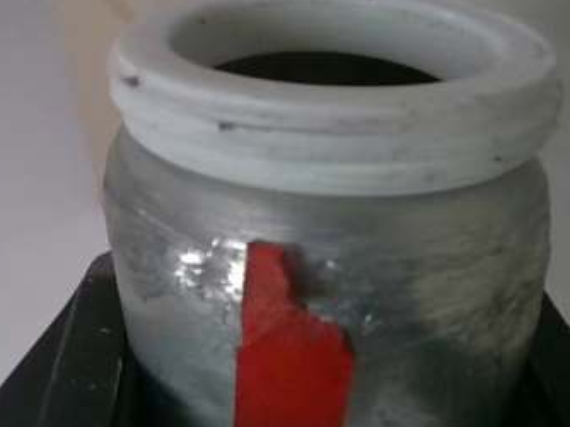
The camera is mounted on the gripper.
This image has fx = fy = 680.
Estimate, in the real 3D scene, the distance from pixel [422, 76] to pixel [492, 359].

3.0 cm

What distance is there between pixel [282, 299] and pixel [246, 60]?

2.9 cm

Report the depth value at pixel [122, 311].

7.3 cm

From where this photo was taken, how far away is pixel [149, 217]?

6.0 cm

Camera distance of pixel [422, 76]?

7.2 cm

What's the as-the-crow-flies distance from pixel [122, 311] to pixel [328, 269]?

2.8 cm

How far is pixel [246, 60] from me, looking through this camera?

7.2 cm

